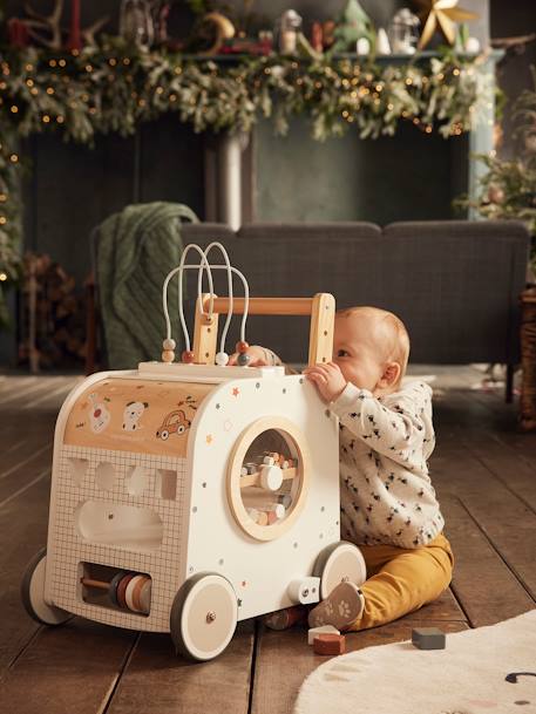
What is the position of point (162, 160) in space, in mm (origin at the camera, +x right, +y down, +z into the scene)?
(-785, -1465, 7938)

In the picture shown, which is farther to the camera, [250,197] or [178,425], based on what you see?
[250,197]

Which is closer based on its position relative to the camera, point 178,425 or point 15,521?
point 178,425

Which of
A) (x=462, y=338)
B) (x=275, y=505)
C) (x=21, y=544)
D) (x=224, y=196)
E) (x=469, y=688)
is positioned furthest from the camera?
(x=224, y=196)

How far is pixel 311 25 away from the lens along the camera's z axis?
754 centimetres

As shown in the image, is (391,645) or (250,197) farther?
(250,197)

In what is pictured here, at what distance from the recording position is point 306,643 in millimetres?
1656

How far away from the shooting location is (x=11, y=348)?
7.59 metres

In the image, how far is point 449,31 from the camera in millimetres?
7156

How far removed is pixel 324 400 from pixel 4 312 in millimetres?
5141

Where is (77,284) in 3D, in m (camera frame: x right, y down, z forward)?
(-1.41, -0.54, 7.94)

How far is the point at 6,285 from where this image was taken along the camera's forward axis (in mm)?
6656

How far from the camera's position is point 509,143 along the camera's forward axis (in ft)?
27.2

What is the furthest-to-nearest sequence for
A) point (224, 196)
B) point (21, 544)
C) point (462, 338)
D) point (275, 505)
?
1. point (224, 196)
2. point (462, 338)
3. point (21, 544)
4. point (275, 505)

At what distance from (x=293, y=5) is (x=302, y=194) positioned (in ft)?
4.46

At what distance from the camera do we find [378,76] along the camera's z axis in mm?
6992

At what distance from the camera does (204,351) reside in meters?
1.82

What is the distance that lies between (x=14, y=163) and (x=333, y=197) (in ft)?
7.90

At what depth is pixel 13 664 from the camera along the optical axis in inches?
61.1

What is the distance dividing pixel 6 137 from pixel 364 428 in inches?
223

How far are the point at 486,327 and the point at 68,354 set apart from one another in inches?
161

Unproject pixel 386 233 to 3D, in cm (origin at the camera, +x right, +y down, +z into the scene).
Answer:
(47, -49, 422)

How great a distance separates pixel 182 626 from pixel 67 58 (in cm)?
604
